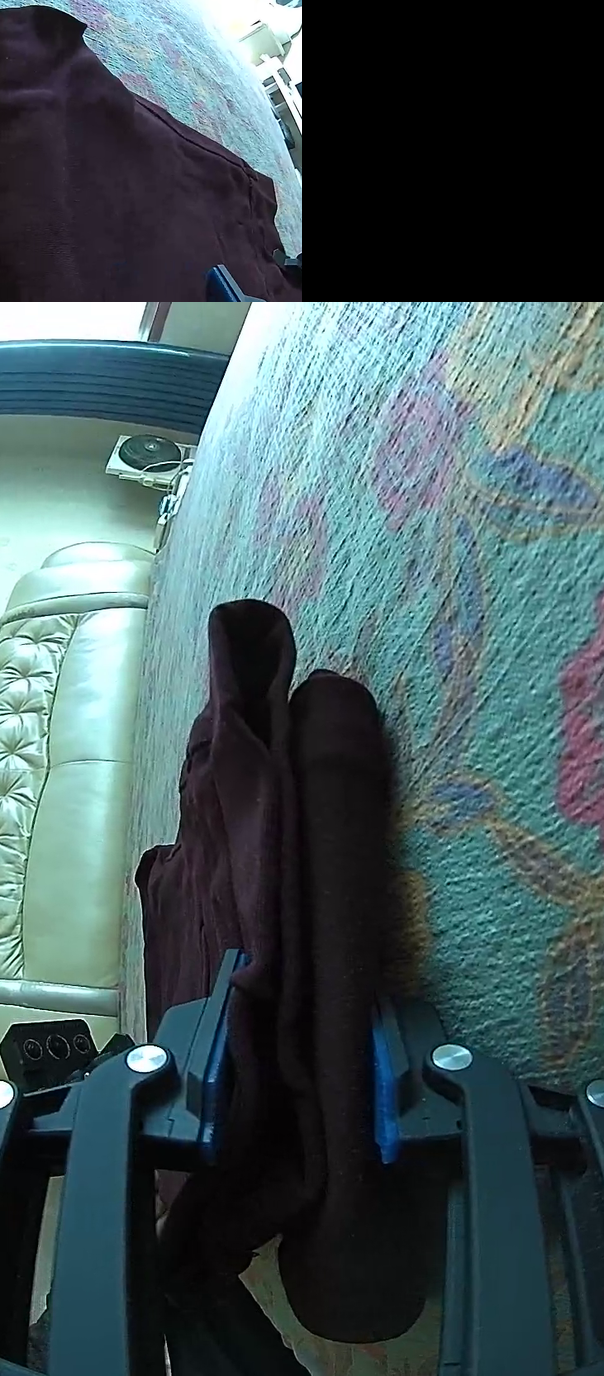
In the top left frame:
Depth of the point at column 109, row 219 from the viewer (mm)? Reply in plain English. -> Approximately 140 mm.
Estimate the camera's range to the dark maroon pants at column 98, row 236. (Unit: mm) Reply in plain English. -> It's about 129 mm away.
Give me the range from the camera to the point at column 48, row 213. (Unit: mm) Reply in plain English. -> Depth: 101 mm.
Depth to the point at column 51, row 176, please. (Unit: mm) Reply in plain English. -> 108 mm, roughly.
